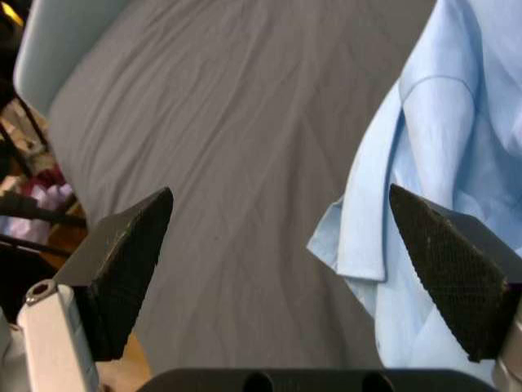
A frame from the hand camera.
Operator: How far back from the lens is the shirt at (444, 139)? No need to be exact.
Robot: It's 14 cm away.
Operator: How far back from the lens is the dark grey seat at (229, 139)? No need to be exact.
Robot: It's 36 cm away.
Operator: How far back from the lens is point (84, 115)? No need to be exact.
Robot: It's 70 cm away.
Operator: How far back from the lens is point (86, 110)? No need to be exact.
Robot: It's 70 cm away.
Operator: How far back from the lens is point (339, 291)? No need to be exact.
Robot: It's 22 cm away.
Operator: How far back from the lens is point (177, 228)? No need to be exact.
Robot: It's 35 cm away.
